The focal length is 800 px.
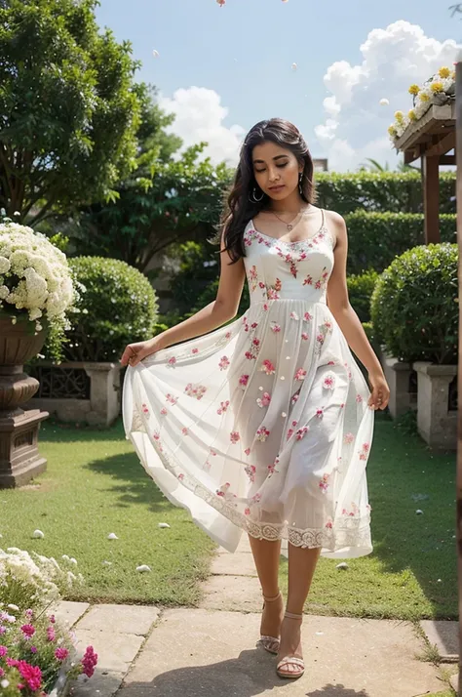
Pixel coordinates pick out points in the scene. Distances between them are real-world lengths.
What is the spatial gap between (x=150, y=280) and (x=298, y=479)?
12.2 meters

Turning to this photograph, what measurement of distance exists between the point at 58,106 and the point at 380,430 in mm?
6310

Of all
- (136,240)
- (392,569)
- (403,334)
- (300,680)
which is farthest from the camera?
(136,240)

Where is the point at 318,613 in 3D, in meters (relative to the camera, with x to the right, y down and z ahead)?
(0.37, 1.12, 3.37)

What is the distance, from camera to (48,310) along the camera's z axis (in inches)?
218

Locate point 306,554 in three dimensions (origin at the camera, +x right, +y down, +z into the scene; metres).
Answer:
(0.26, 0.71, 2.75)

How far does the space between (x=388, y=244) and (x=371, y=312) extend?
459cm

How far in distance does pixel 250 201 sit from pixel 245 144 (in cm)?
23

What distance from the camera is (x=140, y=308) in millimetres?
8727

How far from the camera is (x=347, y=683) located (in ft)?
8.91

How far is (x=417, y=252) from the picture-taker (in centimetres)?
735

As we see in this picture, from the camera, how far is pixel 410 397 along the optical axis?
25.8ft

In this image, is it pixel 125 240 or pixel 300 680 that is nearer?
pixel 300 680

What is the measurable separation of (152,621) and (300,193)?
1845mm

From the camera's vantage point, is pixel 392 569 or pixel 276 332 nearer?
pixel 276 332

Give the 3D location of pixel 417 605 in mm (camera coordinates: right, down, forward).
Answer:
(806, 1110, 3436)

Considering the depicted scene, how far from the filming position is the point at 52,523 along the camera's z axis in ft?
15.4

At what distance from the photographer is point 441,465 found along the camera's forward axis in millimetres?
6426

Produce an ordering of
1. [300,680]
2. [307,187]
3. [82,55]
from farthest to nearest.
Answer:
[82,55], [307,187], [300,680]

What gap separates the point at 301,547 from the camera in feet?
9.00

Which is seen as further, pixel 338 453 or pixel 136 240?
pixel 136 240

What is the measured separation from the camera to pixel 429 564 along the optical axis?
4.02m

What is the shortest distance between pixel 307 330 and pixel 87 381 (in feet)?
19.2
